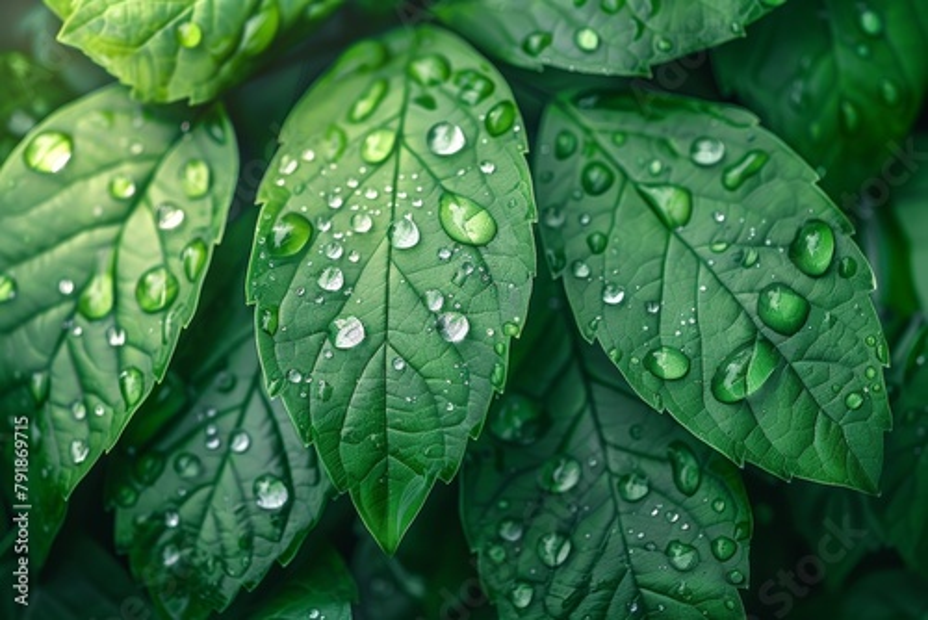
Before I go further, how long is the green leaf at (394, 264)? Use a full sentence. Measured end to end, the green leaf at (394, 264) is approximately 53 mm.
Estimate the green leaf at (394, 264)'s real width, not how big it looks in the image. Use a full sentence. The green leaf at (394, 264) has a width of 28 mm.
